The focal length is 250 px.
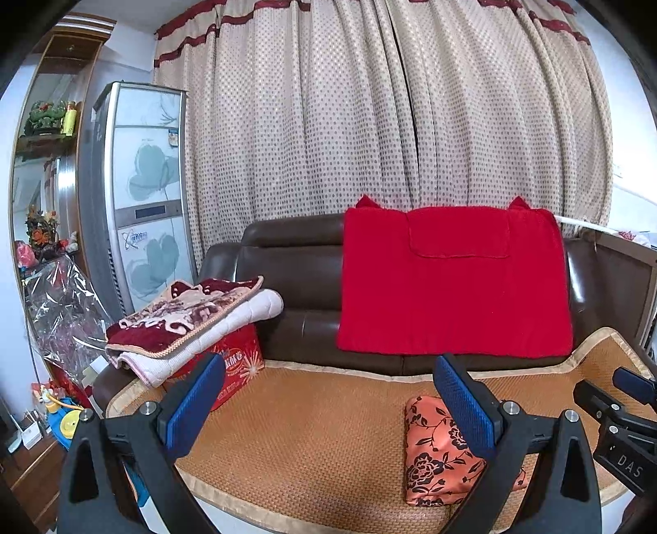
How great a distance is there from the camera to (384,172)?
3.020ft

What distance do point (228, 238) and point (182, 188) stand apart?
380mm

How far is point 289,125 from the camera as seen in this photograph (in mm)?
961

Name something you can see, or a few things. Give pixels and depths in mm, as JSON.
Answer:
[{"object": "tall air conditioner", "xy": [140, 197], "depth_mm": 880}, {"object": "mat", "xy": [308, 431], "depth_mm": 531}, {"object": "red box", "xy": [238, 370], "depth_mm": 703}]

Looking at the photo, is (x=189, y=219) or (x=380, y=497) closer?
(x=380, y=497)

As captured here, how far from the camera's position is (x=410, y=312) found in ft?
2.60

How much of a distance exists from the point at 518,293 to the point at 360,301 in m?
0.55

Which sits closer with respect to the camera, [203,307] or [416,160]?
[203,307]

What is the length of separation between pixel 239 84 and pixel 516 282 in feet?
4.84

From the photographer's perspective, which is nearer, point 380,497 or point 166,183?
point 380,497

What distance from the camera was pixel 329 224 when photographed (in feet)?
3.03

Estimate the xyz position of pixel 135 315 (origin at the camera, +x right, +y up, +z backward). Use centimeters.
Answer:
(-83.2, -13.9, -84.2)

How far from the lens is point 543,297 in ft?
2.08

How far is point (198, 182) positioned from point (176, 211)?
0.637 ft

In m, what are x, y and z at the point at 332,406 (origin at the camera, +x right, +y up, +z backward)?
(0.005, -0.328, -0.614)

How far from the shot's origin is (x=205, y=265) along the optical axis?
3.766ft

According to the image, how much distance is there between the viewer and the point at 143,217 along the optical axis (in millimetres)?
924

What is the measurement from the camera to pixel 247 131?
3.319ft
